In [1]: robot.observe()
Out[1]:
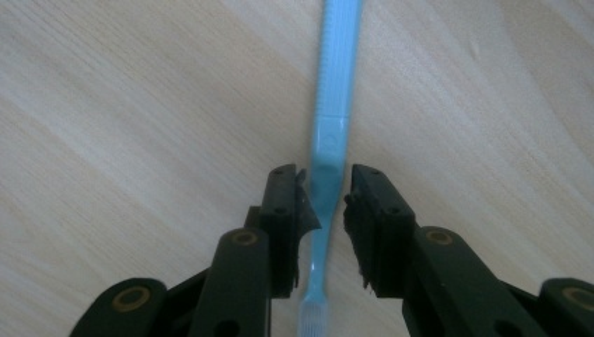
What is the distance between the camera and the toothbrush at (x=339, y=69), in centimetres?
10.5
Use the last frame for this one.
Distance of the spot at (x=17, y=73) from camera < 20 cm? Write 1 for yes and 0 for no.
1
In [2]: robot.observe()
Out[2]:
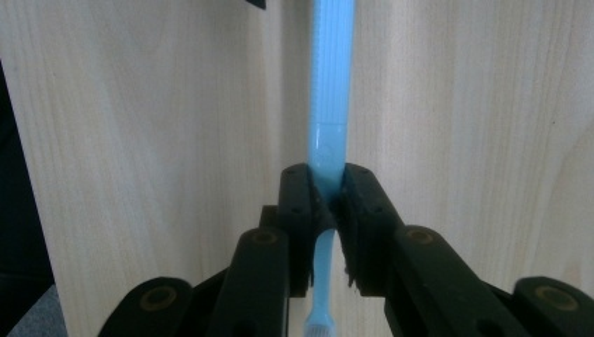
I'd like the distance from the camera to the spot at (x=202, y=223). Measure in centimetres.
14.6
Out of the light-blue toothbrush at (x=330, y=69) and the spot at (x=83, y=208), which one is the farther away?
spot at (x=83, y=208)
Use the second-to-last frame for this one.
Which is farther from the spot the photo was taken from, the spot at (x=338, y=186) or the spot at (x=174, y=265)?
spot at (x=174, y=265)
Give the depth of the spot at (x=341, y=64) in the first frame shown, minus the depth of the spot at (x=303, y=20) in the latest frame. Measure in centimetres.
-2.3
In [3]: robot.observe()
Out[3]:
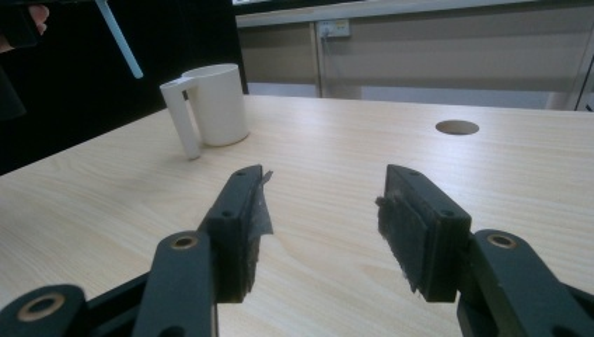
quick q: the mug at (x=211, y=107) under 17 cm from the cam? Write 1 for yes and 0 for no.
0
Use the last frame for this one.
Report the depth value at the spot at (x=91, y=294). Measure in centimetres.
22.3
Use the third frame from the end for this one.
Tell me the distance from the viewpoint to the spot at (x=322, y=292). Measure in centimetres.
12.9
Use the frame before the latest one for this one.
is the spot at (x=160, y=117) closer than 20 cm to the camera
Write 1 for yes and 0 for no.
1
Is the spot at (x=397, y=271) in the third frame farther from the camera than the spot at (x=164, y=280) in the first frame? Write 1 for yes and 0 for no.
1
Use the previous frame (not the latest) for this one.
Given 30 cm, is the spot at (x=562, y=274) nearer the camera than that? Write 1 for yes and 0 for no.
1
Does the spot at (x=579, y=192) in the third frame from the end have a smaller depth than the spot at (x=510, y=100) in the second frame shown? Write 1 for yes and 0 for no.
1
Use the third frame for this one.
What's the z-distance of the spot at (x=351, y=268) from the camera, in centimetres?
21.3
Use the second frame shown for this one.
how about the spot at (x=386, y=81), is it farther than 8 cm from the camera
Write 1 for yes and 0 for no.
1
